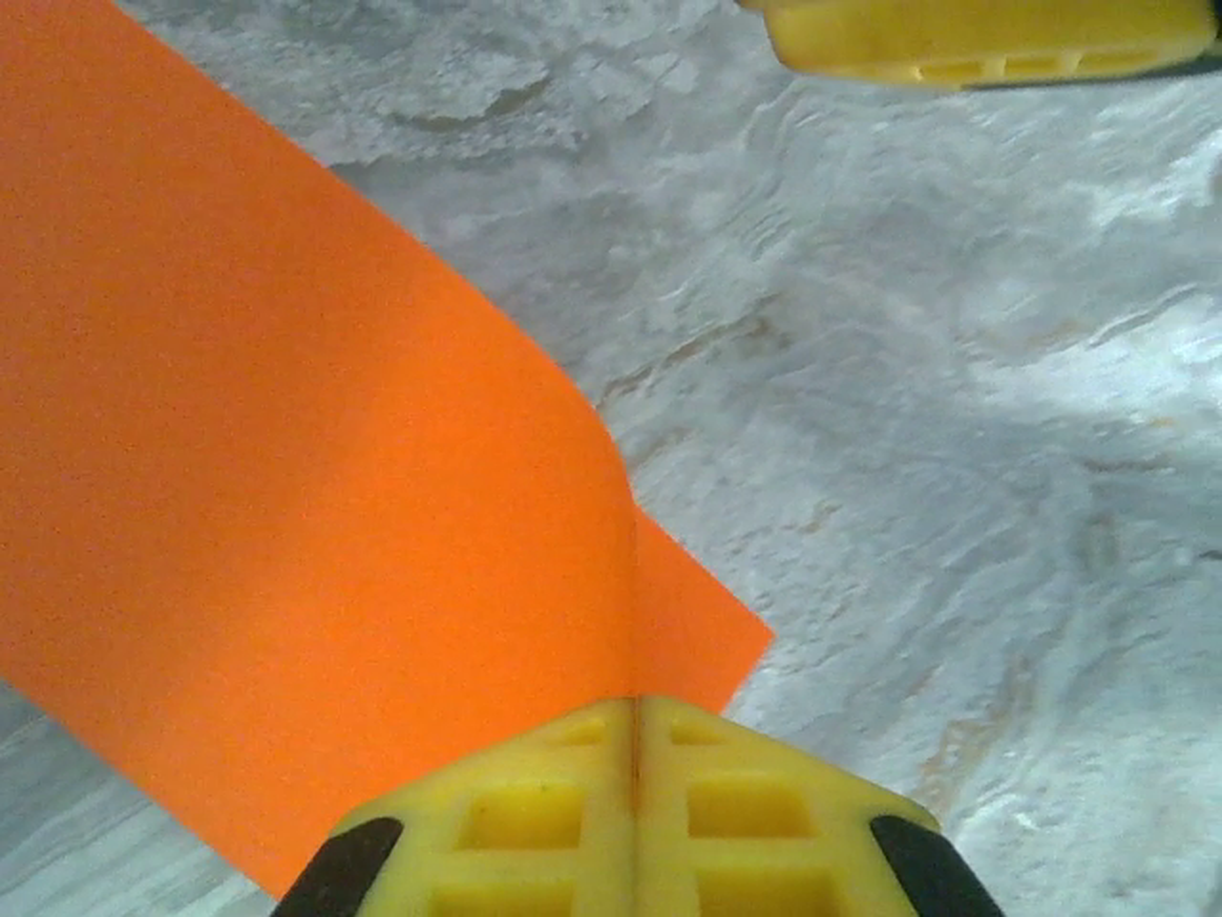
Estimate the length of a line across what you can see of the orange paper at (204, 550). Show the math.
Actual size ≈ 11.2 cm
Edges: (64, 725), (439, 261)
Apparent size = √((439 - 64)² + (725 - 261)²) = 597 px
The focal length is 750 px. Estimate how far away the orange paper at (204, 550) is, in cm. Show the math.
Depth = focal length · actual size / apparent size = 750 · 11.2 / 597 = 14.1 cm
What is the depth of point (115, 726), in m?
0.131
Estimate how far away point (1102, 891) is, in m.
0.186
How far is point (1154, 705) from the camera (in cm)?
20.1
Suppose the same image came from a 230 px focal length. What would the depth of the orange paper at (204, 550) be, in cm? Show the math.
Depth = focal length · actual size / apparent size = 230 · 11.2 / 597 = 4.3 cm
